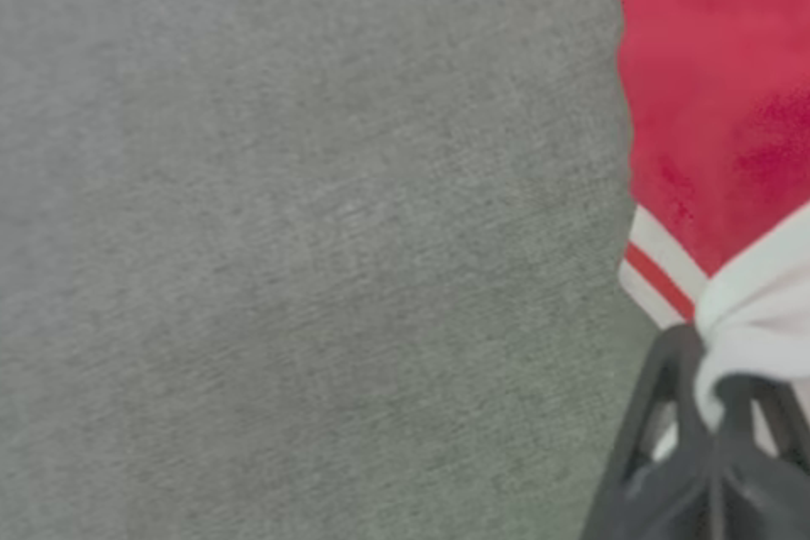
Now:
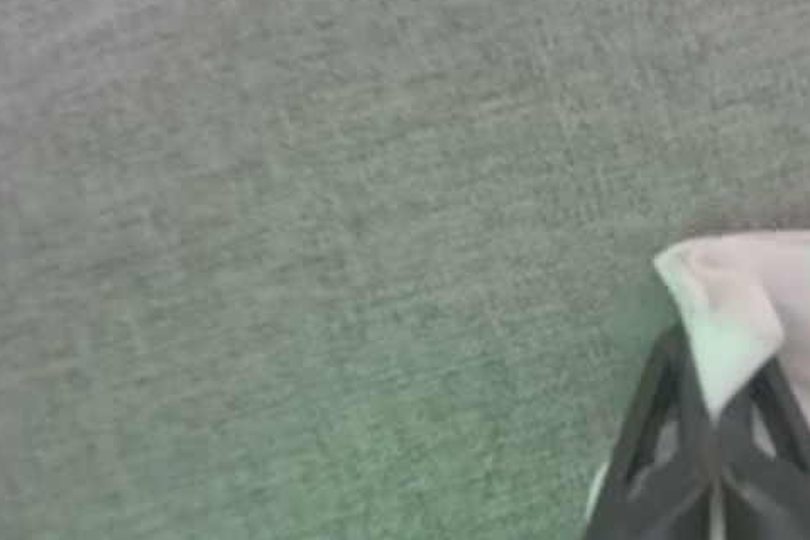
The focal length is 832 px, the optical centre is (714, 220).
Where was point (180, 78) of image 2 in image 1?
out of view
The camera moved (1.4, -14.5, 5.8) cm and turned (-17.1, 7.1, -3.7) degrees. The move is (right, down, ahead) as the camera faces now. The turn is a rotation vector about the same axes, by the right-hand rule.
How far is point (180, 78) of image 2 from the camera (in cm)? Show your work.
Match in image 1: out of view, so can't triangulate
Depth by eye ≈ 11.2 cm
